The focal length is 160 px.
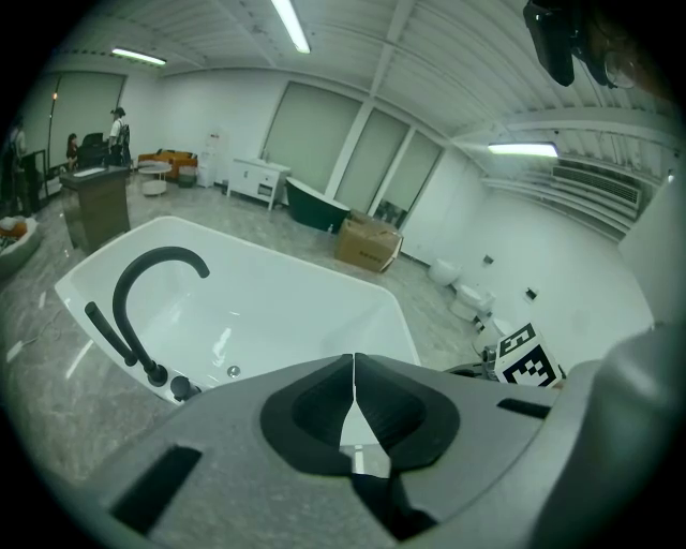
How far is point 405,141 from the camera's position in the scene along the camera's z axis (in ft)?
8.581

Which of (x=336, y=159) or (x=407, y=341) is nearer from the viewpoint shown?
(x=407, y=341)

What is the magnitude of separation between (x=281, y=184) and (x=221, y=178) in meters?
1.569

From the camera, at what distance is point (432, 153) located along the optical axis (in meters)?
2.798

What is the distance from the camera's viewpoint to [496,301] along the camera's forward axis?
7.564 ft

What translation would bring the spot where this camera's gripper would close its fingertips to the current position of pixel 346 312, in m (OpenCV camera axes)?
(-0.025, 0.173, 0.836)

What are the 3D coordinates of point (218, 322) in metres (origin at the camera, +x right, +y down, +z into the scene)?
(-0.764, 0.278, 0.772)

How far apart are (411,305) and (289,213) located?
277.2cm

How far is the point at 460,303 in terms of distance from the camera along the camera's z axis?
2389 mm

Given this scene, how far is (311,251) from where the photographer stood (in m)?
2.170

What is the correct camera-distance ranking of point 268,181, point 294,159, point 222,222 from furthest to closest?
point 294,159, point 268,181, point 222,222

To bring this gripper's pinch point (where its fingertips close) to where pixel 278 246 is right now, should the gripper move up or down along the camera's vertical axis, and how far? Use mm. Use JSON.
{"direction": "up", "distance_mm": 414}

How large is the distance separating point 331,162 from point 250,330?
3.355 meters

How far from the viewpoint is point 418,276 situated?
3123 millimetres

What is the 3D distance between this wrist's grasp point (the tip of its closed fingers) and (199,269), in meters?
0.343

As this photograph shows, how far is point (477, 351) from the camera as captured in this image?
1781mm

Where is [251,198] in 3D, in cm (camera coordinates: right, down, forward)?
(-207.6, -160.1, 294.3)

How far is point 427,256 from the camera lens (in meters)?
3.805

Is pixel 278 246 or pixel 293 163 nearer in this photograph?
pixel 278 246

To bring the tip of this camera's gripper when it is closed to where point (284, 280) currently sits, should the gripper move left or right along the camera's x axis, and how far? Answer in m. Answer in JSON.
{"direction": "left", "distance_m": 0.355}

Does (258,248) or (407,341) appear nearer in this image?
(407,341)

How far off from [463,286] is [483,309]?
59.7 centimetres

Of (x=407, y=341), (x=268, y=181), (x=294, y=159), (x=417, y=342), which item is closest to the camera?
(x=407, y=341)

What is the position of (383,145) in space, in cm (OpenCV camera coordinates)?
(68.4, -263.9, 275.9)

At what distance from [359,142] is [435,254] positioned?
3.103 m

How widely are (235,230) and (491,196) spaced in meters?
5.126

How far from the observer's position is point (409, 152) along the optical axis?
2805mm
